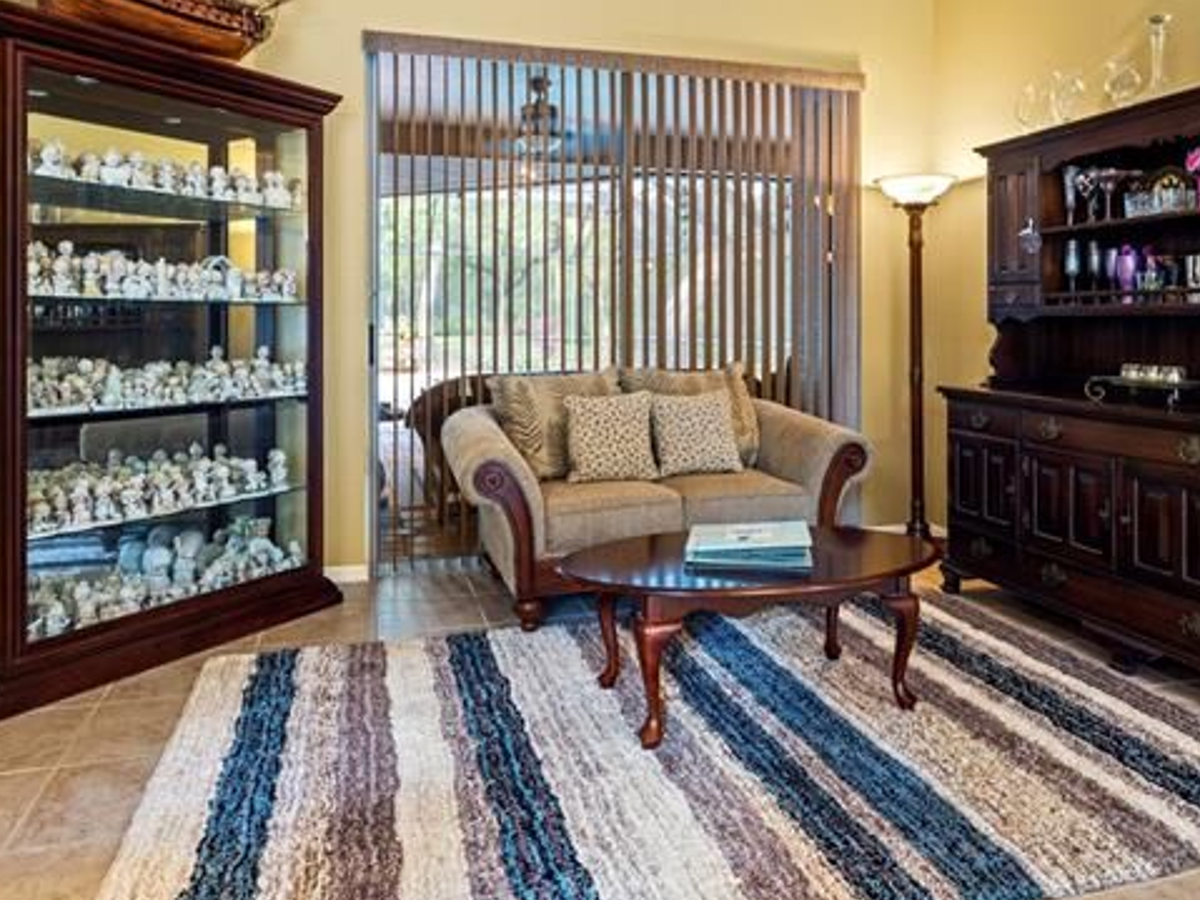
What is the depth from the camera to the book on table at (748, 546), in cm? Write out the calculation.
Edges: (684, 546), (811, 546)
Real size across the view ≈ 37.0 cm
Apparent size = 811 - 684 = 127 px
Focal length ≈ 990 px
Depth = focal length * real size / apparent size = 990 * 37.0 / 127 = 288.4 cm
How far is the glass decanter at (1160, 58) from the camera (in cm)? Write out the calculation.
Edges: (1160, 13), (1155, 94)
Real size across the view ≈ 30.7 cm
Apparent size = sqrt((1160 - 1155)^2 + (94 - 13)^2) = 81 px
Depth = focal length * real size / apparent size = 990 * 30.7 / 81 = 375.2 cm
